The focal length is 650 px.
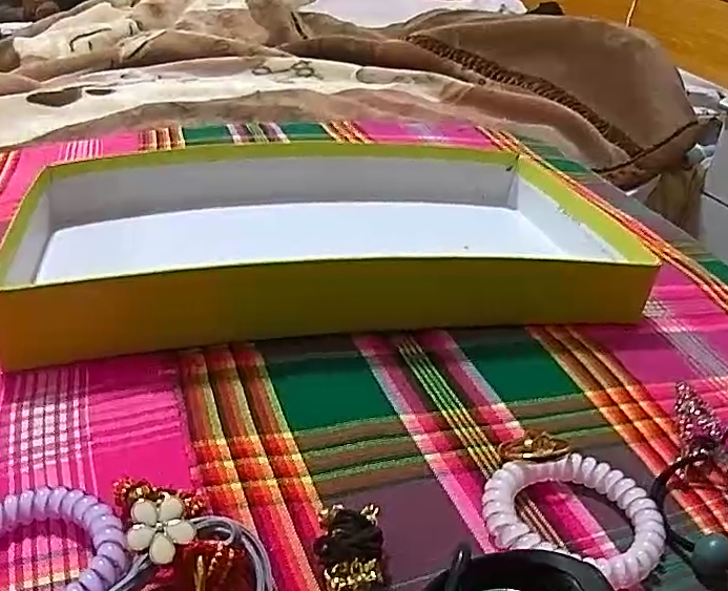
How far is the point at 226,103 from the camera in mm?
792

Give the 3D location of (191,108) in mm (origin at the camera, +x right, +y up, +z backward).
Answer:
(-211, 242, -766)

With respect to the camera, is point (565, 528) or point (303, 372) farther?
point (303, 372)

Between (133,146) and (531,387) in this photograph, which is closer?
(531,387)

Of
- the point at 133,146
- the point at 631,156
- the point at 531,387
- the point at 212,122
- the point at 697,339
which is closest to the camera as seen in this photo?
the point at 531,387

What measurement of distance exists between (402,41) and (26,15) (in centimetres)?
172.9

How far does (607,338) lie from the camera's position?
0.28m

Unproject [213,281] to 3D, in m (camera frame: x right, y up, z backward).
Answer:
(-0.052, 0.006, -0.223)

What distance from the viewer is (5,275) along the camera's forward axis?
22.7cm

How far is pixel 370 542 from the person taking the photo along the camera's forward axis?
15.0cm

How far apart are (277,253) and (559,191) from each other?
0.17 meters

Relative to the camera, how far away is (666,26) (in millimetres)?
1293

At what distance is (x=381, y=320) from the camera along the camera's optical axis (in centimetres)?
25.3

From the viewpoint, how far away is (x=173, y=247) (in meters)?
0.31

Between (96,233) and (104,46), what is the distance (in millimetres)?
1090

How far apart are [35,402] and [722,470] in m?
0.25

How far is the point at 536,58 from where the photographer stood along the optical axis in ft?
3.34

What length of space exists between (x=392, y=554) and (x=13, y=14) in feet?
8.58

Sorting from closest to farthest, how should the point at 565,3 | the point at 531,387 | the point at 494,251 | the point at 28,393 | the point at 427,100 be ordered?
the point at 28,393 → the point at 531,387 → the point at 494,251 → the point at 427,100 → the point at 565,3

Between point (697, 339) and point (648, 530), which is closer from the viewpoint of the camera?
point (648, 530)

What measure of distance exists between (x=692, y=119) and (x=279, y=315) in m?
0.92

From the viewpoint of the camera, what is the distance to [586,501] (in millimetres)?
185

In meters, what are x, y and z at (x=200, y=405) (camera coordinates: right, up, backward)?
(-0.054, -0.035, -0.207)
